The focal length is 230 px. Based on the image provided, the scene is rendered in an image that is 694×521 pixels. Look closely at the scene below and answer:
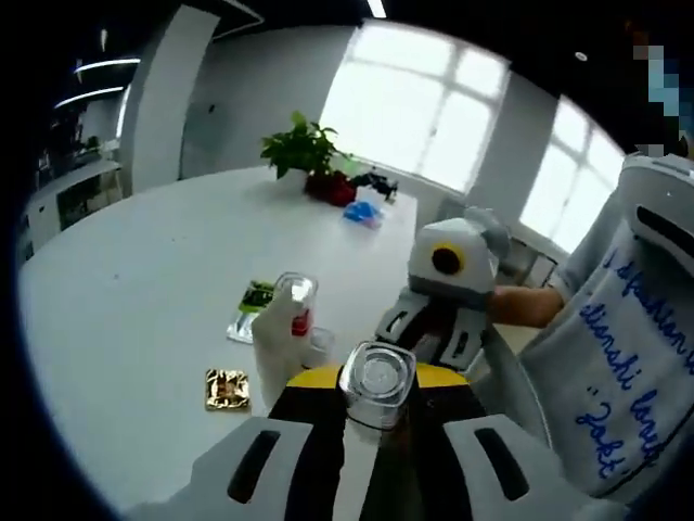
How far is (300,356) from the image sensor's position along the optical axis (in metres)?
0.213

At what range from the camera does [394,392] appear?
0.085m

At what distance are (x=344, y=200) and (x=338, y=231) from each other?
277 mm

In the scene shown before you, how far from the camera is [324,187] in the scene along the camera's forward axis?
1.003 m

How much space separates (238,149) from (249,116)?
425 mm

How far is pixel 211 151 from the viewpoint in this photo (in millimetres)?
2156

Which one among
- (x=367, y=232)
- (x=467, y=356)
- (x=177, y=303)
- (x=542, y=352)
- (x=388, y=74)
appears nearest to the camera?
(x=467, y=356)

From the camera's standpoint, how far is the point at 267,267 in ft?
1.561

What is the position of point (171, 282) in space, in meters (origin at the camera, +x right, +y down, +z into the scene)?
(-0.390, 0.029, 0.329)

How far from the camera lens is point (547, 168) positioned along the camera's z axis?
5.823 ft

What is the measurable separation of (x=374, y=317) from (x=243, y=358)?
0.258 metres

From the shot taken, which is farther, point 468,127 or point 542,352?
point 468,127

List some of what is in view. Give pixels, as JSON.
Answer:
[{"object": "white bench", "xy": [130, 293]}, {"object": "clear cap", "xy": [377, 379]}]

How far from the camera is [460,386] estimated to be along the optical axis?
0.078 m

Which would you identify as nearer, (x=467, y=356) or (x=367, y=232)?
(x=467, y=356)

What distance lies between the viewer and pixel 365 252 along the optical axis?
68.1 cm

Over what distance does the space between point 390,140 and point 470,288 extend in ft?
7.490

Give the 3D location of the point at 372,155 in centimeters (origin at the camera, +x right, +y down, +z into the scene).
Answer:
(3.3, -113.6, 214.2)
